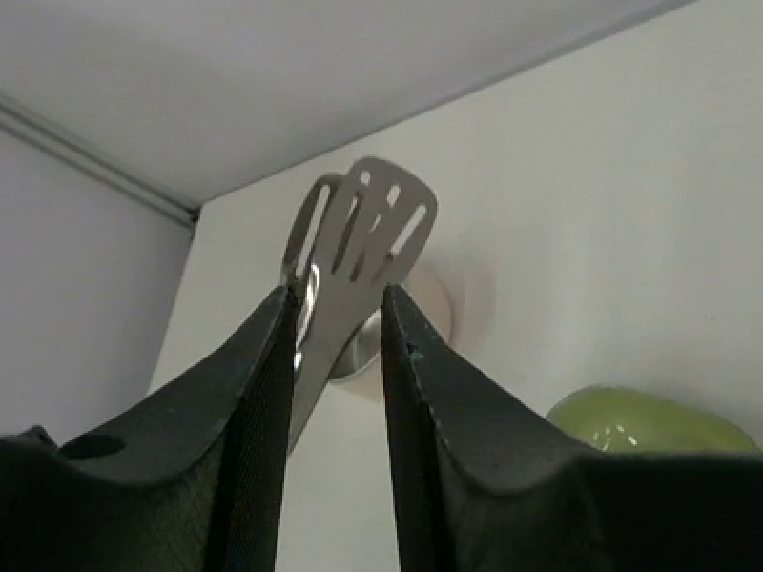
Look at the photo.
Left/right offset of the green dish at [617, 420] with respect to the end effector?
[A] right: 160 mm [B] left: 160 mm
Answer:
A
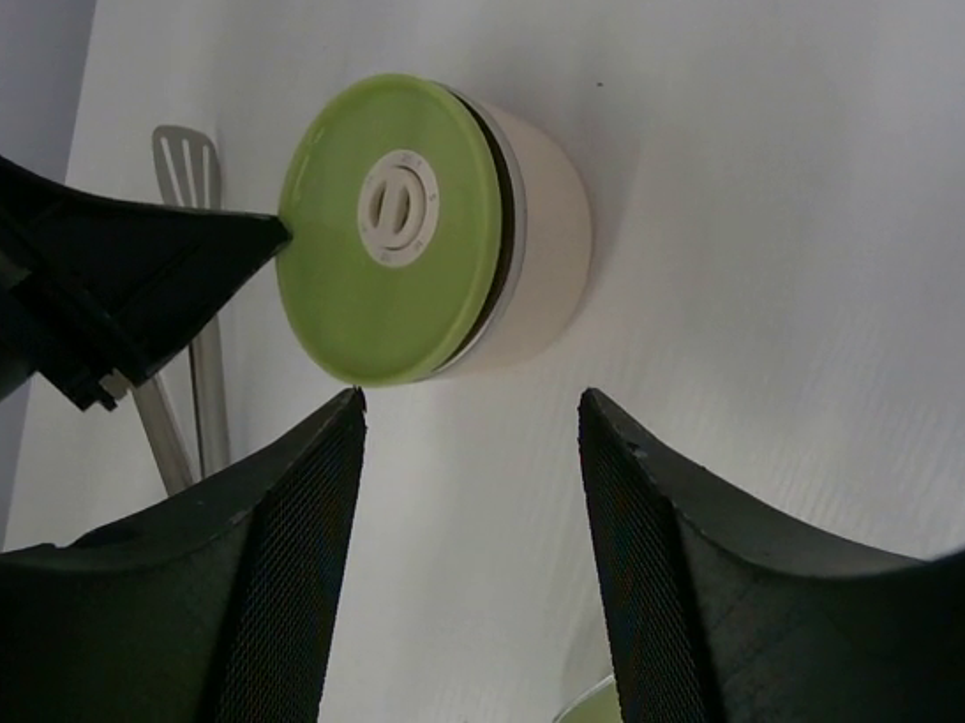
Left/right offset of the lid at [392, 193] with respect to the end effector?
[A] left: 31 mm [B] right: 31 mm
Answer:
A
